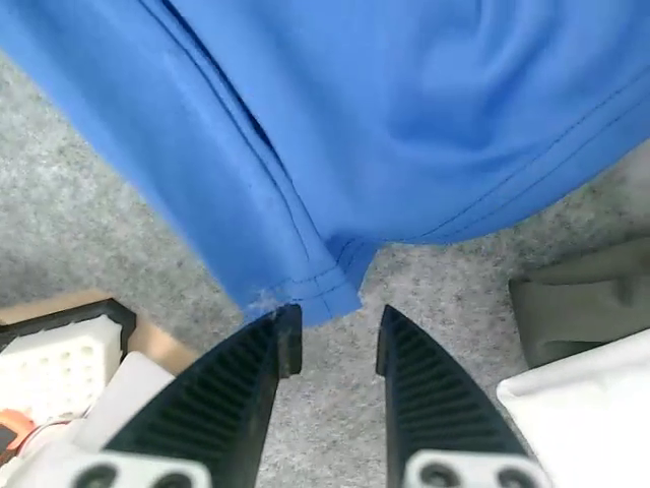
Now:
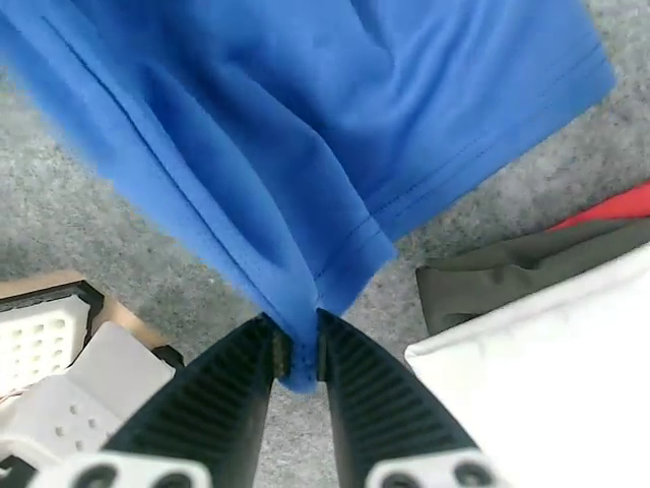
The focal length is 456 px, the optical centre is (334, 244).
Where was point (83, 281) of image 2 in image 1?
[112, 299]
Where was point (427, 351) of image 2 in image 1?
[528, 390]
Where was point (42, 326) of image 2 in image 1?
[68, 354]
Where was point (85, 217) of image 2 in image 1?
[103, 229]
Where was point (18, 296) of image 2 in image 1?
[45, 316]
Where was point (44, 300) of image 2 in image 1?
[71, 321]
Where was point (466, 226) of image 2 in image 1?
[575, 221]
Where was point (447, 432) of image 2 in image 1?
on the gripper
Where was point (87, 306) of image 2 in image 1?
[119, 327]
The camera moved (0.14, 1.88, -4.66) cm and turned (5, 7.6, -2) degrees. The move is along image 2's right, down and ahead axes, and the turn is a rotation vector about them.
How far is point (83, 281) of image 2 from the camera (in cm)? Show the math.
Same point in image 1: (112, 299)
Lens distortion: small
With the camera's turn undone = (112, 299) rotated by (-5, -7.6, 2) degrees = (25, 336)
Shift in x = 25 - 83 = -58 px
Pixels from centre = 25 - 334 = -309 px
Depth = (focal length * move right - pixels from centre * move ahead) / shift = (456 * 0.14 - (-309) * (-4.66)) / (-58) = (63.84 - 1439.94) / (-58) = -1376.1 / (-58) = 23.7 cm
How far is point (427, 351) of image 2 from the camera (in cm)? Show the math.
Same point in image 1: (528, 390)
Lens distortion: small
With the camera's turn undone = (528, 390) rotated by (-5, -7.6, 2) degrees = (459, 433)
Shift in y = 433 - 351 = 82 px
Pixels from centre = 433 - 244 = 189 px
Depth = (focal length * move down - pixels from centre * move ahead) / shift = (456 * 1.88 - 189 * (-4.66)) / 82 = (857.28 - (-880.74)) / 82 = 1738.02 / 82 = 21.2 cm
